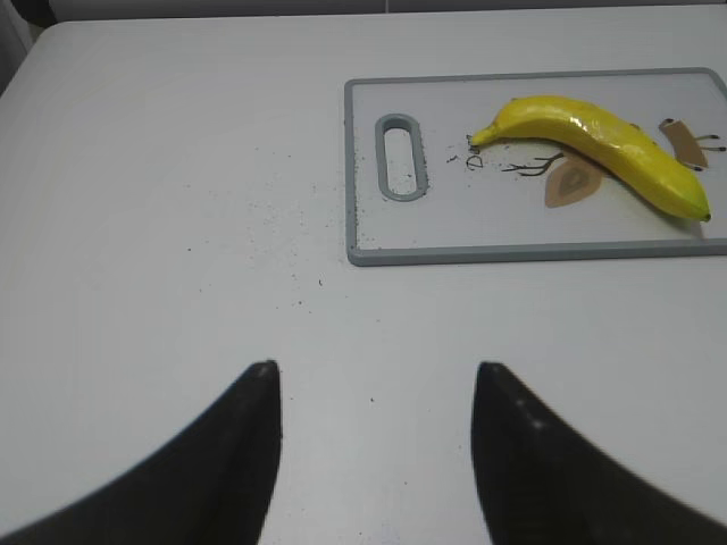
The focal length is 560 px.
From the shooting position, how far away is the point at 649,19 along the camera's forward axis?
0.60 metres

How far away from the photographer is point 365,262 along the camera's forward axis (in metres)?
0.42

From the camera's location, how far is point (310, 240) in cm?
43.3

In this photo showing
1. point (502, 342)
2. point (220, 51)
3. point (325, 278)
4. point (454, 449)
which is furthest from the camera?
point (220, 51)

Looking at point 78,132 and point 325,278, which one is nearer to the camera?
point 325,278

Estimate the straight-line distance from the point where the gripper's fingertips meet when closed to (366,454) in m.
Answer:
0.22

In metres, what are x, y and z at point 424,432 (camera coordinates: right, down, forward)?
(0.035, 0.105, 0.334)

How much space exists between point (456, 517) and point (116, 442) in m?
0.20

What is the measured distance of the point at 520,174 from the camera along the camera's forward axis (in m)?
0.46

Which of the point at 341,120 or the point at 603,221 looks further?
the point at 341,120

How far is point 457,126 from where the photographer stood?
50.4cm

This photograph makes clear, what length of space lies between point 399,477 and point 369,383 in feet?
0.20

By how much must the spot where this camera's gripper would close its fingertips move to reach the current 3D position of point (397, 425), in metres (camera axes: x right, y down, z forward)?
(0.016, 0.069, 0.217)

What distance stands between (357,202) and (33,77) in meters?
0.40

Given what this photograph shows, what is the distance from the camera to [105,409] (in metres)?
0.35

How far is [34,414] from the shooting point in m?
0.35

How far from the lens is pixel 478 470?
0.11 metres

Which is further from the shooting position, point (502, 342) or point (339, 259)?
point (339, 259)

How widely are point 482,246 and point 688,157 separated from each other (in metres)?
0.20

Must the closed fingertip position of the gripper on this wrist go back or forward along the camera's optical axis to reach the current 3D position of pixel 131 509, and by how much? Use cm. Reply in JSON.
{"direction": "back", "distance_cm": 5.3}

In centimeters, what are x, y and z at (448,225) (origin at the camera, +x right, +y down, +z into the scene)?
(6.3, -2.4, 43.1)

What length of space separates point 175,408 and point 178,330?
0.187 ft

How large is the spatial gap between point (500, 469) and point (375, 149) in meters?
0.41

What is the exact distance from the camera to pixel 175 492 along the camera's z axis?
0.07 metres

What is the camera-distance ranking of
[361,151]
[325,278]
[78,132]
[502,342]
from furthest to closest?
[78,132] → [361,151] → [325,278] → [502,342]

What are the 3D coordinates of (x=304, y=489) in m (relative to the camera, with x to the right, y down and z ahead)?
(-0.035, 0.132, 0.316)

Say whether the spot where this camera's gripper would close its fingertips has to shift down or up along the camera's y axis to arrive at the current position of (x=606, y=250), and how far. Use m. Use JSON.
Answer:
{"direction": "up", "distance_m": 0.037}
